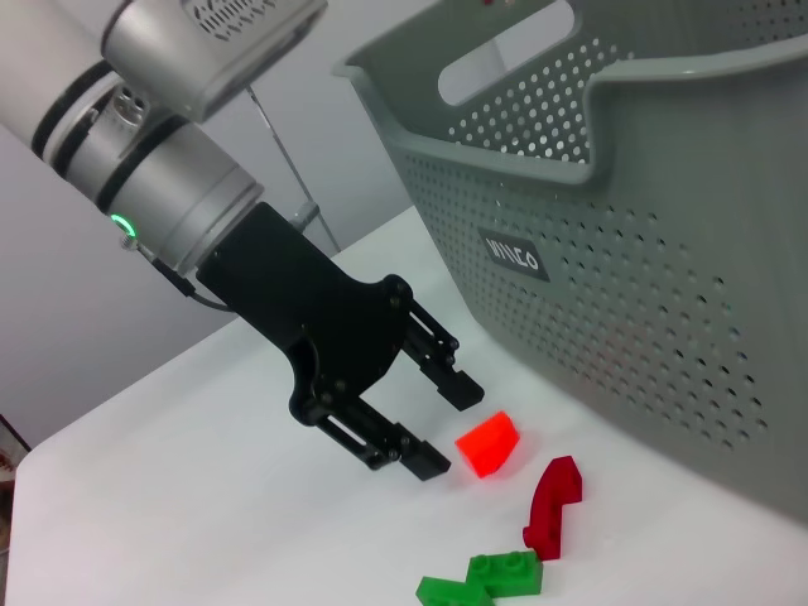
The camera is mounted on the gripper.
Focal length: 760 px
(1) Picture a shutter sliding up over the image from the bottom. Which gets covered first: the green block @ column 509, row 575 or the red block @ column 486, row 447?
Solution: the green block
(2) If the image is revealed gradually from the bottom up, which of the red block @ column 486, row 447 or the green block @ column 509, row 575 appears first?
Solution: the green block
